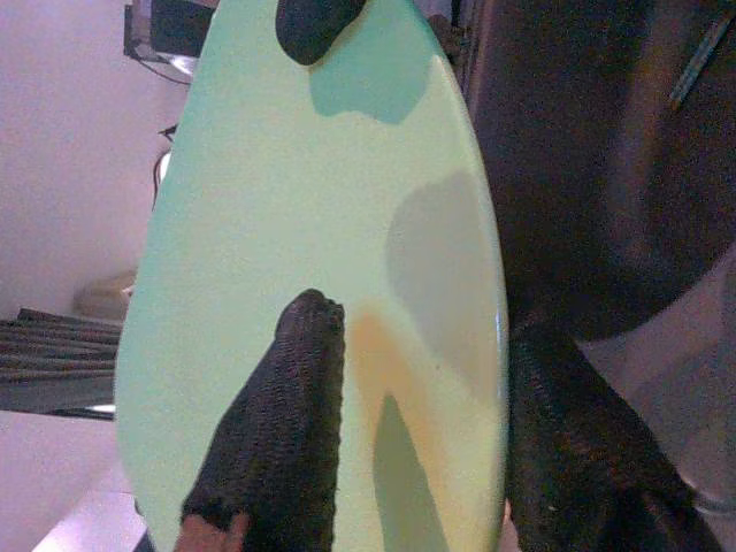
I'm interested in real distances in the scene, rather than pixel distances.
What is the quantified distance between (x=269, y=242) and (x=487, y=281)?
0.340 feet

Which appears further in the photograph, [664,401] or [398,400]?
[664,401]

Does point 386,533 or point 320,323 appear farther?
point 386,533

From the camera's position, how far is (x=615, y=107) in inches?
17.80

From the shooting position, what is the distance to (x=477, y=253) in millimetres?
91

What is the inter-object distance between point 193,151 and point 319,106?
10.2 cm

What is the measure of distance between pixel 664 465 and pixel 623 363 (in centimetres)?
11.6

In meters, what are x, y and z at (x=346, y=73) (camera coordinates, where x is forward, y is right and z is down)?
(0.134, -0.007, -0.060)

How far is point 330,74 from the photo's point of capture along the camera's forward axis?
0.464ft

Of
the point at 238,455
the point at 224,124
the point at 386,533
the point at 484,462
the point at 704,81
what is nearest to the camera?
the point at 238,455

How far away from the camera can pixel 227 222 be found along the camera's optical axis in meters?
0.197

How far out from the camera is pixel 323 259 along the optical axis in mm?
147

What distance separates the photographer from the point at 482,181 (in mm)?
90

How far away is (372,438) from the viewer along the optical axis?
124 mm

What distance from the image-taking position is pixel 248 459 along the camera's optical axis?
0.062 m

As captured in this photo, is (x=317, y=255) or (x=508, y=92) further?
(x=508, y=92)

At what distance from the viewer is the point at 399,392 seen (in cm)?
11.5

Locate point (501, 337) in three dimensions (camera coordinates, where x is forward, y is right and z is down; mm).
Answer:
(84, 23, 10)

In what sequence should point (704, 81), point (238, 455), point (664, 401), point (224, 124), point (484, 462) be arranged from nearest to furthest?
point (238, 455) → point (484, 462) → point (664, 401) → point (224, 124) → point (704, 81)

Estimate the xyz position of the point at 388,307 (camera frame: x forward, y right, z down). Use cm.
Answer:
(12.0, 0.4, 0.7)

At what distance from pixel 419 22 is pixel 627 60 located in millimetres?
442

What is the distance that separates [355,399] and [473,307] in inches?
2.12

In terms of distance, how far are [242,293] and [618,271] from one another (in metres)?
0.346
